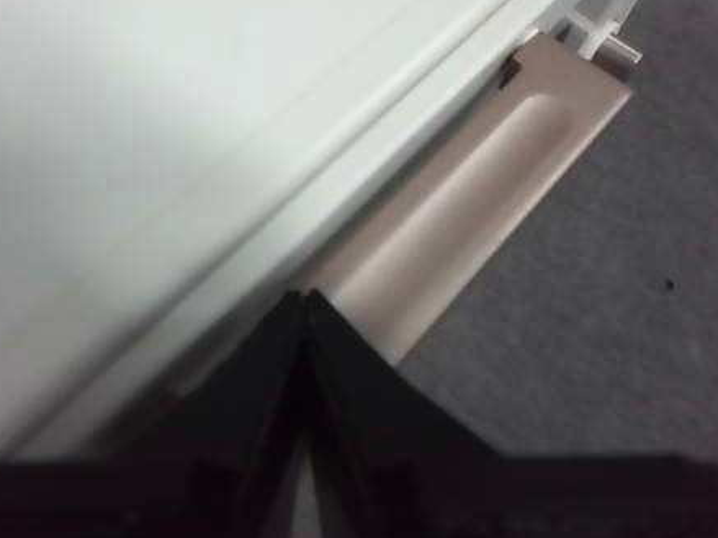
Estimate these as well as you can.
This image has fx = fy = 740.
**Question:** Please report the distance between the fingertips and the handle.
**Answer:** around 2 in

